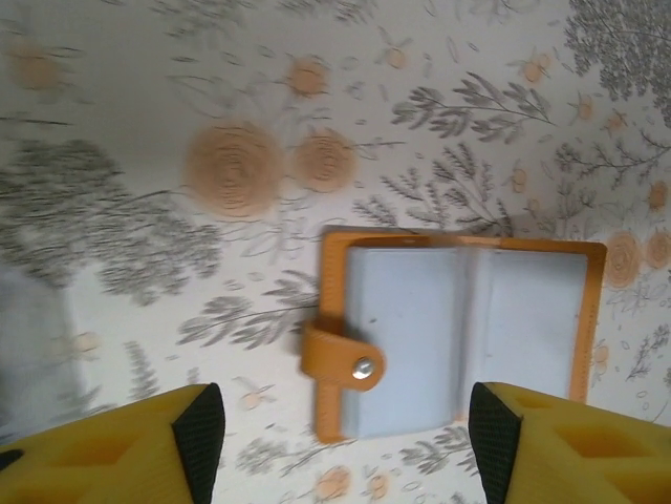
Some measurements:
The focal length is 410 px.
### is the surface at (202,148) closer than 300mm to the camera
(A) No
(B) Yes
B

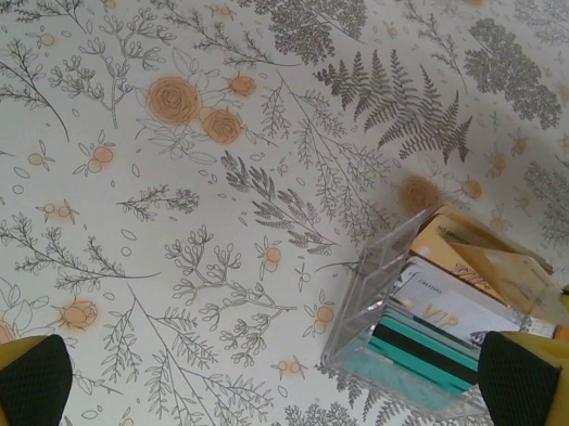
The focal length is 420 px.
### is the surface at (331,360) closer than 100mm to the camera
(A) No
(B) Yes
A

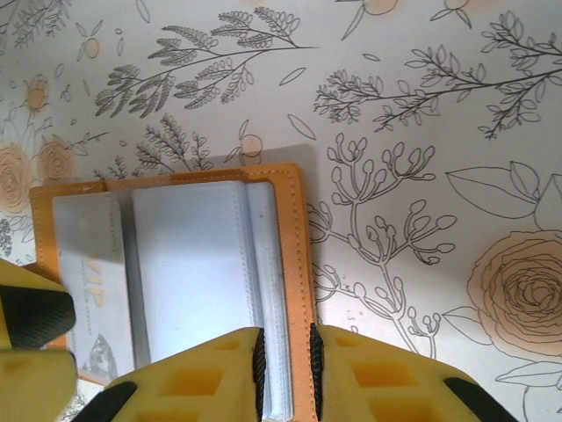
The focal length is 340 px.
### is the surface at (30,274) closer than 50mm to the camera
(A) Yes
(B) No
B

